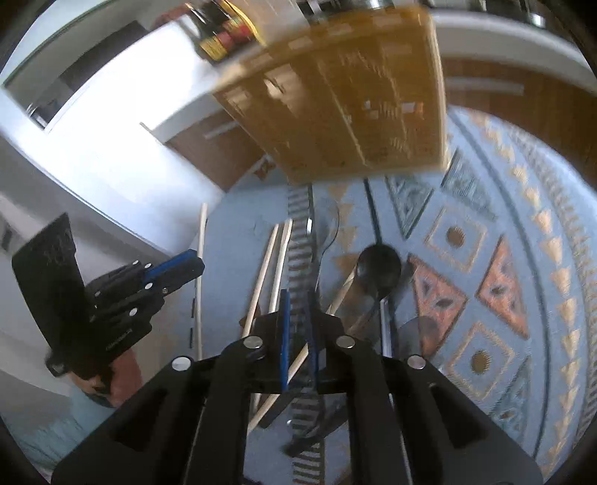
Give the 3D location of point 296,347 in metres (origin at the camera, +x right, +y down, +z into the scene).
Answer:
(-0.001, 0.092, 0.187)

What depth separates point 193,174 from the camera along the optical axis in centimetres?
64.7

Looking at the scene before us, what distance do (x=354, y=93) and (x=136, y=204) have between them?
1.919 ft

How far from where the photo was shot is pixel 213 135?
17.97 inches

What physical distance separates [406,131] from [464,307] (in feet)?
0.499

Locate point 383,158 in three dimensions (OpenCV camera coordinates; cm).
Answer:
(8.3, -8.2, 19.9)

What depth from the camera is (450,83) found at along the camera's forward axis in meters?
0.209

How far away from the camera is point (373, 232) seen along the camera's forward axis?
20.4 centimetres

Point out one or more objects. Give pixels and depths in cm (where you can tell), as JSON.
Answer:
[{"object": "single chopstick", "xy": [343, 289], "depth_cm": 19.6}, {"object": "black spoon", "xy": [379, 264], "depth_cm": 18.9}, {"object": "sticks", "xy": [201, 239]}]

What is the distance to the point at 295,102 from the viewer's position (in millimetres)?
159

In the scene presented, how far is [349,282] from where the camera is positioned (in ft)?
0.643

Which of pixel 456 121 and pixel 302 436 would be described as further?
pixel 456 121

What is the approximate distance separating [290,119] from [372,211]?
11.5 cm

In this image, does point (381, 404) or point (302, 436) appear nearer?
point (381, 404)

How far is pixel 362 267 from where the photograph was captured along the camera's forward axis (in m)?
0.196

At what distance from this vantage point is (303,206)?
0.256 m

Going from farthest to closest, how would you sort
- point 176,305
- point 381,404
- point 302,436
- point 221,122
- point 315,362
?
point 221,122 → point 176,305 → point 302,436 → point 315,362 → point 381,404

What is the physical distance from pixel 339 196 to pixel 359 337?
0.471ft
